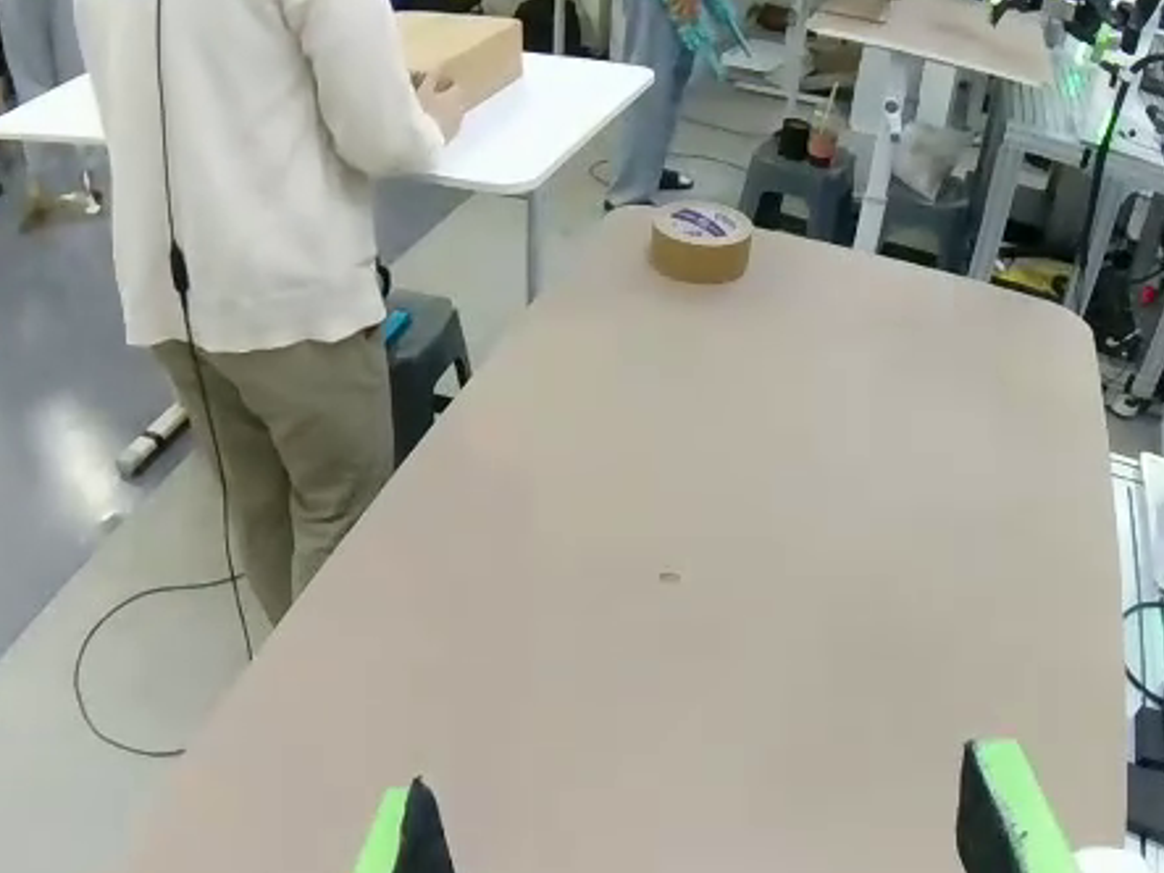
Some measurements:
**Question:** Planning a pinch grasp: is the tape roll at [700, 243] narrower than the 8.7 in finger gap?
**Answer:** Yes

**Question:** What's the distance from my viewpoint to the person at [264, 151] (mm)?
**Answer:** The camera is 897 mm from the person at [264, 151].

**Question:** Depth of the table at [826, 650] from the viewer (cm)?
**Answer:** It's roughly 64.8 cm from the lens.

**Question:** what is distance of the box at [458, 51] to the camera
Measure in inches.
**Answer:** Maybe 51.6 in.

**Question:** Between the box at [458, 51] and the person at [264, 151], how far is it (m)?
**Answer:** About 0.535 m.

